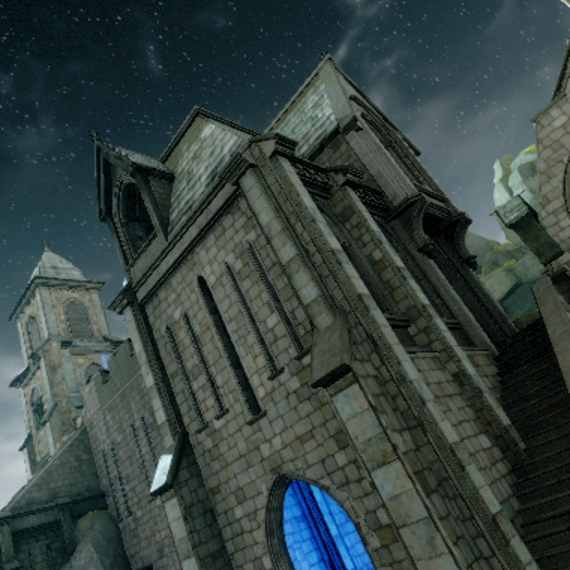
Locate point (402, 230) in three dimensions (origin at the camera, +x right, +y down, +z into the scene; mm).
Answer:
(3986, -1936, 17870)

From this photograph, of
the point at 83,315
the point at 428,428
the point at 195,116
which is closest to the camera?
the point at 428,428

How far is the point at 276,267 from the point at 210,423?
497cm

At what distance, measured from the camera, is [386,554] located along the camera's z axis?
10075 mm

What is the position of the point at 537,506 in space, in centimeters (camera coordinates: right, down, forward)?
(492, 441, 1039)

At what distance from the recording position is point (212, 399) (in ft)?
44.8

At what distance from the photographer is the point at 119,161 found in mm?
17193

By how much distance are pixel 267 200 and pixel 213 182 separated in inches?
109

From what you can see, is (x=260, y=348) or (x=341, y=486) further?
(x=260, y=348)

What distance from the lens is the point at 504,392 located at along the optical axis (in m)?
14.3

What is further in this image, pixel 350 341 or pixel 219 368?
pixel 219 368

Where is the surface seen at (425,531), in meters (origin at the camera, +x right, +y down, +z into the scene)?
(2.31, 4.20, 8.57)

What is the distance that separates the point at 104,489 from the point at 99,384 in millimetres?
5297

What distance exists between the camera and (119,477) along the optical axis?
881 inches

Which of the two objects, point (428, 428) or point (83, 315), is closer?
point (428, 428)

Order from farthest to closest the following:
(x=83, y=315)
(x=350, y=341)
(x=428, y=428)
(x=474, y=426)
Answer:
(x=83, y=315) > (x=474, y=426) > (x=350, y=341) > (x=428, y=428)

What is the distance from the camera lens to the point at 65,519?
20962 millimetres

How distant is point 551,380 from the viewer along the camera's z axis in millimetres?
13317

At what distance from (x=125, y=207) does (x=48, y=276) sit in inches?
792

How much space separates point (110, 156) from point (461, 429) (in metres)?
14.7

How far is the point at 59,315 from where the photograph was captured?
33.1 m

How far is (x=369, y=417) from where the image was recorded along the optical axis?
939 centimetres

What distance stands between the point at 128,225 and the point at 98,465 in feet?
44.7
